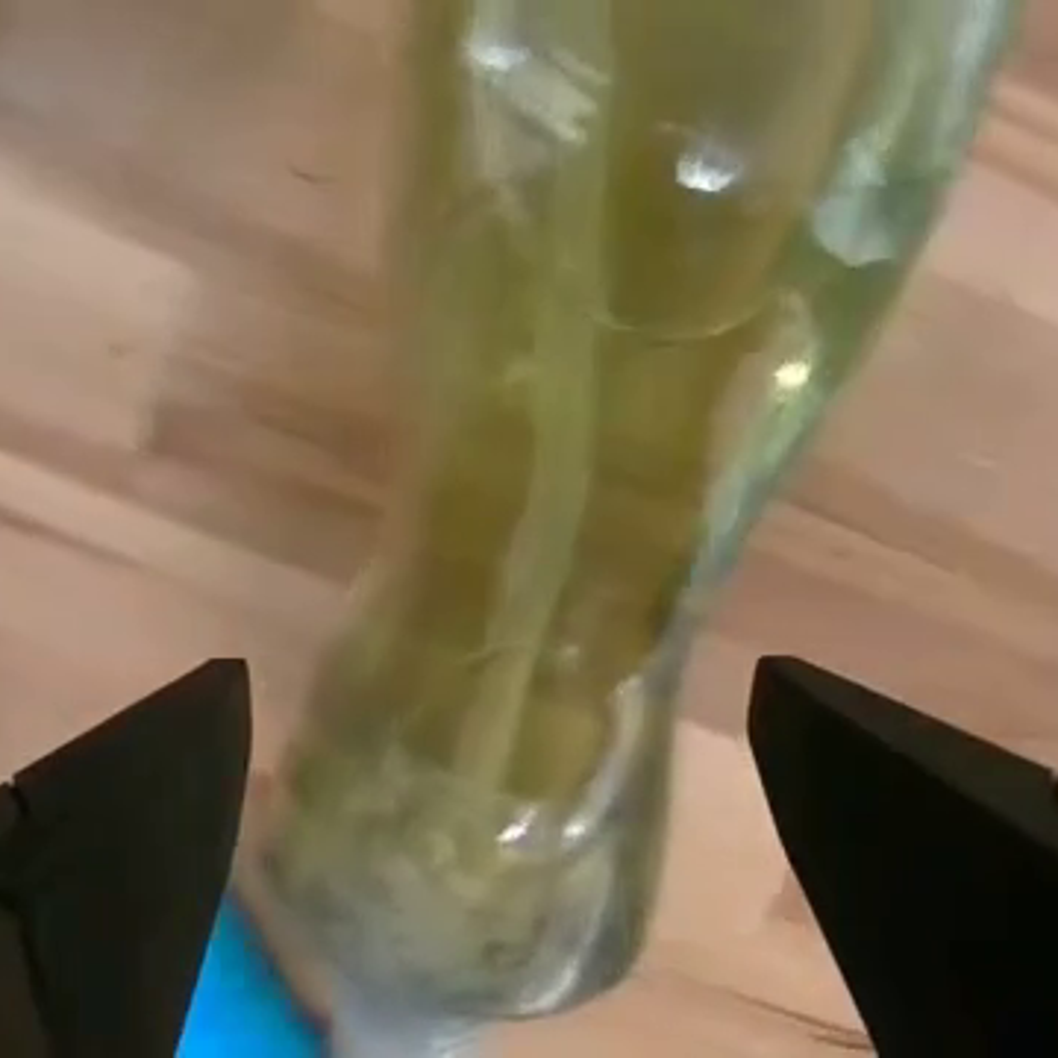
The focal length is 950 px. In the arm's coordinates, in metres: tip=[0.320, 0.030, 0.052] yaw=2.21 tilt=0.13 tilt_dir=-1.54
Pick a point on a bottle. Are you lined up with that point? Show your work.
Bottle: pixel (645, 442)
Going straight down, the gripper lands at: (526, 561)
Gap right in the image ~ 0.018 m
Gap up in the image ~ 0.019 m
Image right, in the arm's axes = (cos(yaw), sin(yaw)) = (cos(2.21), sin(2.21)) = (-0.597, 0.803)
Image up, in the arm's axes = (-sin(yaw), cos(yaw)) = (-0.803, -0.597)
Move = gap right * image right + gap up * image up = 0.018 * (-0.597, 0.803) + 0.019 * (-0.803, -0.597) = (-0.026, 0.003) m
New position = tip + move = (0.320, 0.030) + (-0.026, 0.003) = (0.294, 0.033) m
Length of the move = sqrt((-0.026)**2 + 0.003**2) = 0.026 m
Lined up (within 0.02 m)? 0.026 >= 0.02, so no
